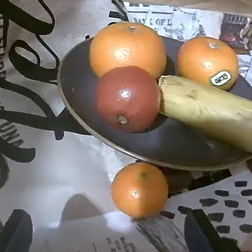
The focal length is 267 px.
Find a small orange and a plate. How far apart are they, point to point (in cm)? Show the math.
Small orange: pixel (139, 189), depth ≈ 14.9 cm
Plate: pixel (83, 108), depth ≈ 19.6 cm
Difference in the image plane ≈ 6.4 cm
Depth difference = 19.6 - 14.9 = 4.7 cm
Distance = sqrt(difference in the image plane^2 + depth difference^2) = sqrt(6.4^2 + 4.7^2) = 7.9 cm
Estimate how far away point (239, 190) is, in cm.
18.3
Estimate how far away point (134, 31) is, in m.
0.205
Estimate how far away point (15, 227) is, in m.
0.094
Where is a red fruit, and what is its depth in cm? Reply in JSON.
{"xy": [127, 98], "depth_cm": 16.9}
